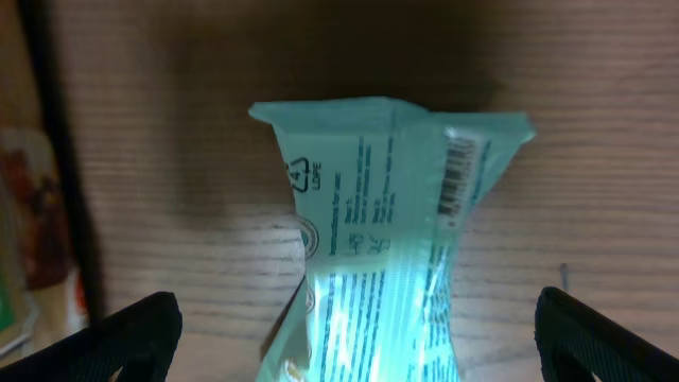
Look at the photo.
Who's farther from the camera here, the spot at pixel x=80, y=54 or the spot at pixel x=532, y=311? The spot at pixel x=532, y=311.
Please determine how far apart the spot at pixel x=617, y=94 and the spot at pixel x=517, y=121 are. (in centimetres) 4.6 centimeters.
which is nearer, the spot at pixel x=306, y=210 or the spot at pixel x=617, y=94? The spot at pixel x=306, y=210.
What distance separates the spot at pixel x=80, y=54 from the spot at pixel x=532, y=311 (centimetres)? 20.0 centimeters.
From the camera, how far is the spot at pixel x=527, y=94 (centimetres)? 12.2 centimeters.
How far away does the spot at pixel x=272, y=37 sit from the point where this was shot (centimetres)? 11.7 centimeters.
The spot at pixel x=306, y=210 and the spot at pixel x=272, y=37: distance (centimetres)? 6.4 centimeters.
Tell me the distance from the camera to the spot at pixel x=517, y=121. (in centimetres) 11.0 centimeters.
